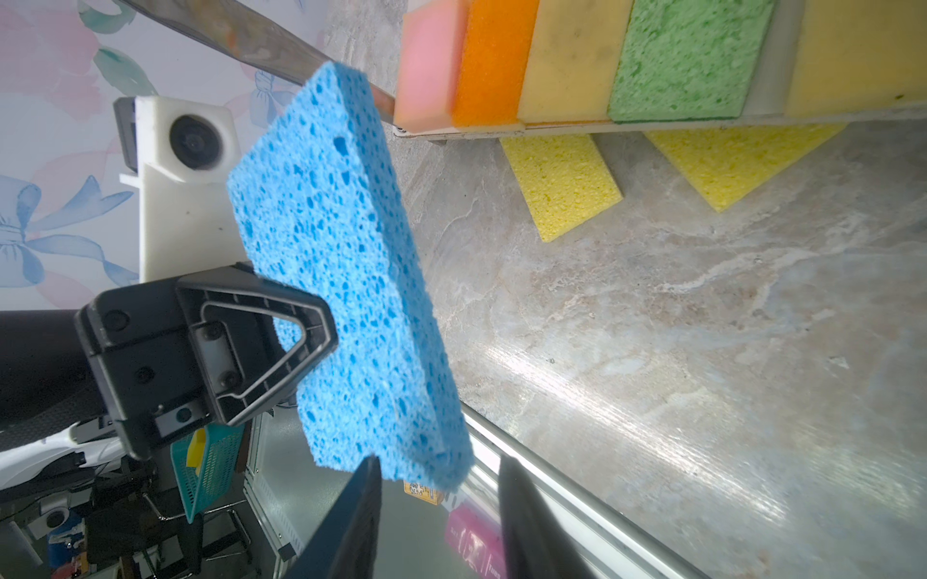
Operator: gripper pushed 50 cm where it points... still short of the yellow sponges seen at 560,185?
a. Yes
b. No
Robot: b
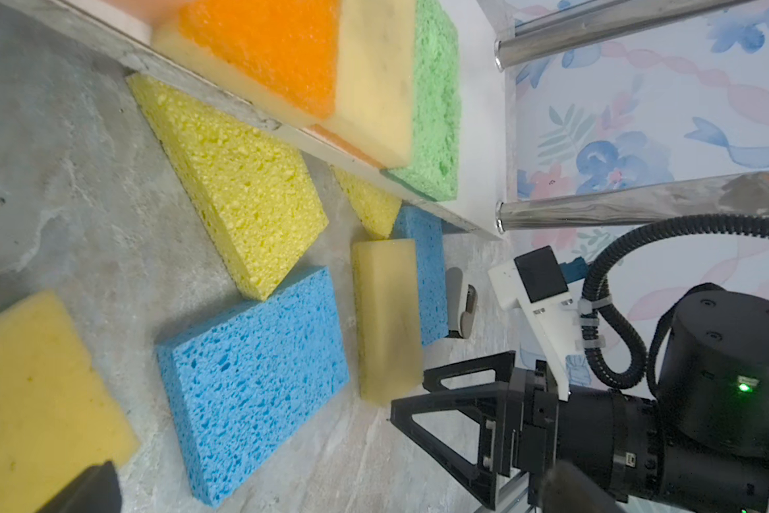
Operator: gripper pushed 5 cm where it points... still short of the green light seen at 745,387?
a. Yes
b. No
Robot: a
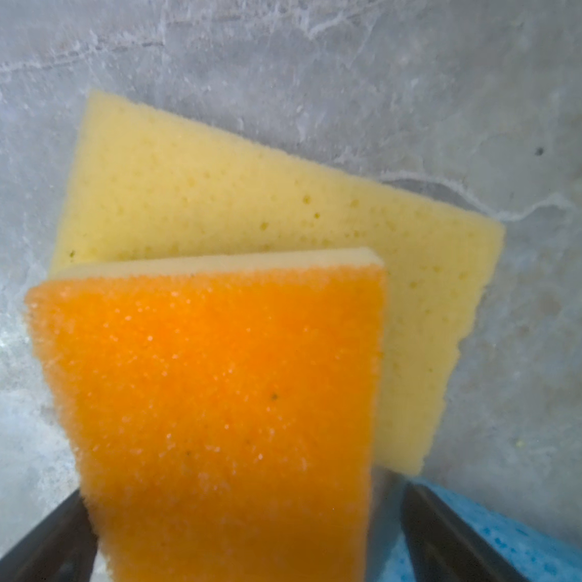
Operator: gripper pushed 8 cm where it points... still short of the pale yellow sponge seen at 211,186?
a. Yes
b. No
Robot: b
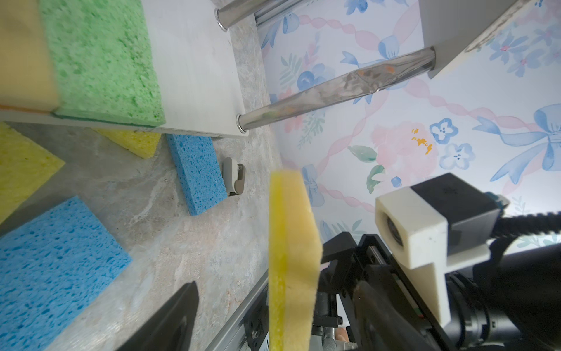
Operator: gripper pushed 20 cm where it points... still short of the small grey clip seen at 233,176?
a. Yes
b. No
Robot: a
